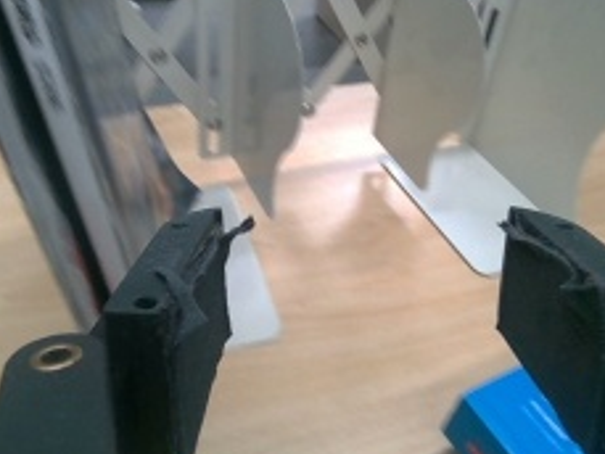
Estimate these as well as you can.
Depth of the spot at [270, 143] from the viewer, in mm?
The spot at [270, 143] sits about 322 mm away.
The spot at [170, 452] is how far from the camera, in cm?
Estimated at 7.4 cm.
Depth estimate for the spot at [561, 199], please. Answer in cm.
Around 39.6 cm.
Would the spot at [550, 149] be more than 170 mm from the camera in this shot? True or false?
true
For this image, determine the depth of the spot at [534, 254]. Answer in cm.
Somewhere near 9.1 cm.
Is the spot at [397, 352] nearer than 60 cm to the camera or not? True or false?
true
